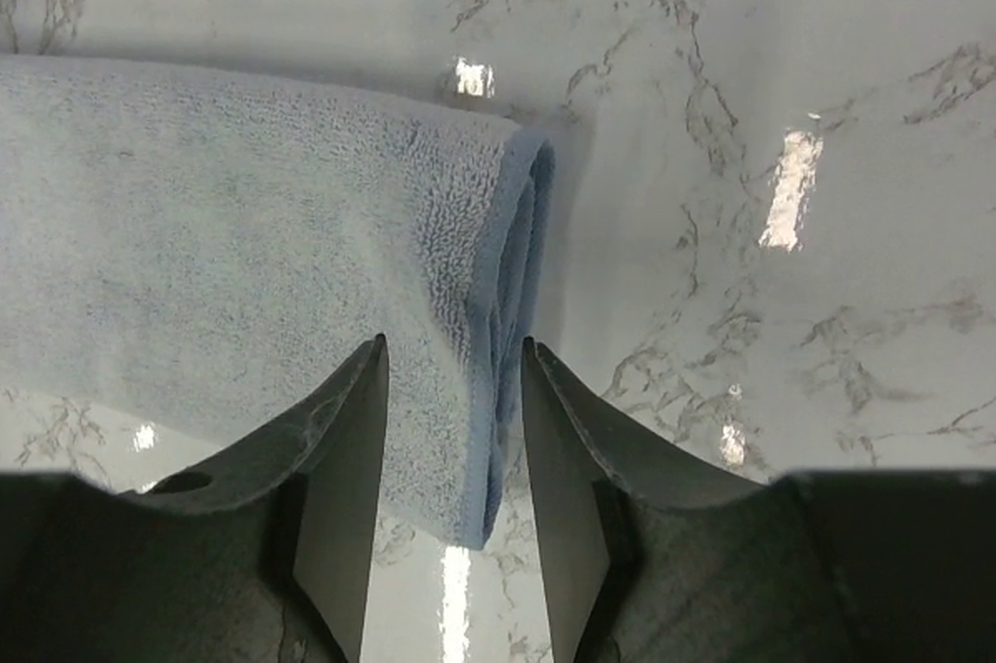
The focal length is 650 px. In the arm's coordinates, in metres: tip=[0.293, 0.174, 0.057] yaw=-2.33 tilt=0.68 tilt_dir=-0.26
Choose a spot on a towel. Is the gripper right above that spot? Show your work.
Towel: pixel (170, 243)
Spot straight below the gripper: (475, 331)
Error right in the image ≈ -0.109 m
Error up in the image ≈ 0.011 m
Image right, in the arm's axes = (cos(yaw), sin(yaw)) = (cos(-2.33), sin(-2.33)) = (-0.688, -0.725)
Image up, in the arm's axes = (-sin(yaw), cos(yaw)) = (0.725, -0.688)
Move = error right * image right + error up * image up = -0.109 * (-0.688, -0.725) + 0.011 * (0.725, -0.688) = (0.083, 0.071) m
New position = tip + move = (0.293, 0.174) + (0.083, 0.071) = (0.376, 0.245) m
Distance to move = sqrt(0.083^2 + 0.071^2) = 0.109 m
Lined up (within 0.02 m)? 0.109 >= 0.02, so no
